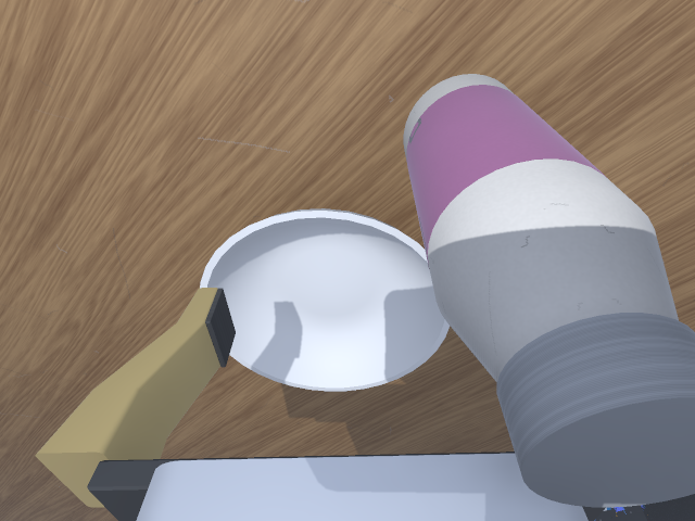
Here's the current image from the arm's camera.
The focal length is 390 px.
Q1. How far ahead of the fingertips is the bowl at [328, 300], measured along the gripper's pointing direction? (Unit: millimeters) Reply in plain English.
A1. The approach-axis offset between the TCP and the bowl at [328, 300] is 49 millimeters.

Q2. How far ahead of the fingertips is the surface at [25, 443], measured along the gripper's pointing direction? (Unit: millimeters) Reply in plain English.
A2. The approach-axis offset between the TCP and the surface at [25, 443] is 65 millimeters.

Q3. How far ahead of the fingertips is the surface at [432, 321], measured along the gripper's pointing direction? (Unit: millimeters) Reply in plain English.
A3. The approach-axis offset between the TCP and the surface at [432, 321] is 30 millimeters.

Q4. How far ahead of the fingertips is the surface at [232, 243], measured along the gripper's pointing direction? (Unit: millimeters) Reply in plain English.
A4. The approach-axis offset between the TCP and the surface at [232, 243] is 27 millimeters.

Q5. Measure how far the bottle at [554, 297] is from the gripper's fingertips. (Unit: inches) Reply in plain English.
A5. The gap between the jaw tips and the bottle at [554, 297] is about 3.1 inches.

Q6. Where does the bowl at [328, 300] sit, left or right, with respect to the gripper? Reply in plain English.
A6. The lateral correction needed for the bowl at [328, 300] is to the left.

